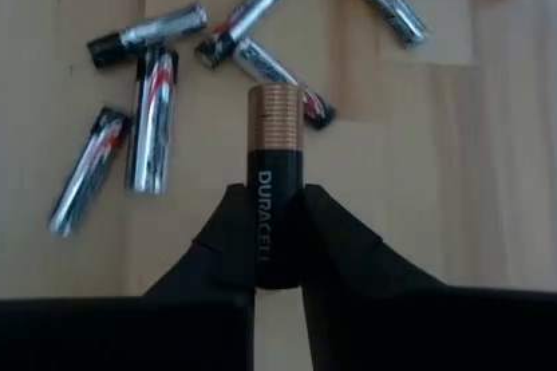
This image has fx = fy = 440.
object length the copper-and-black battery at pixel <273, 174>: 4.7 cm.
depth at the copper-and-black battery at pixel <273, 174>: 10.0 cm.
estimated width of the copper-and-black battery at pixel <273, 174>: 1.3 cm.
